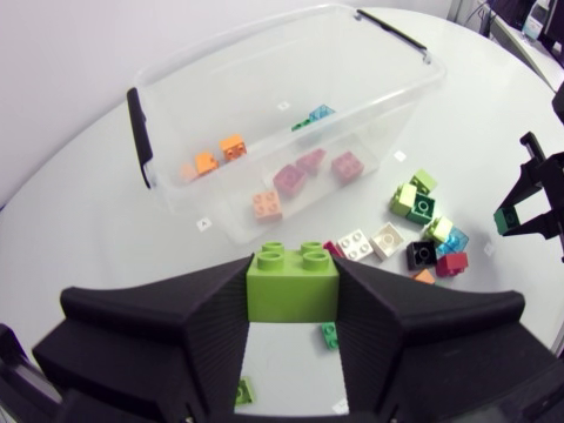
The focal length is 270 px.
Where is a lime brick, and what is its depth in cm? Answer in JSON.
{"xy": [403, 199], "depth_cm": 30.5}
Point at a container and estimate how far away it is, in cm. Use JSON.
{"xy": [320, 59], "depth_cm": 35.6}
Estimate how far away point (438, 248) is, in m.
0.290
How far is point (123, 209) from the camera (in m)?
0.347
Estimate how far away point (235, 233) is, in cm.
27.8
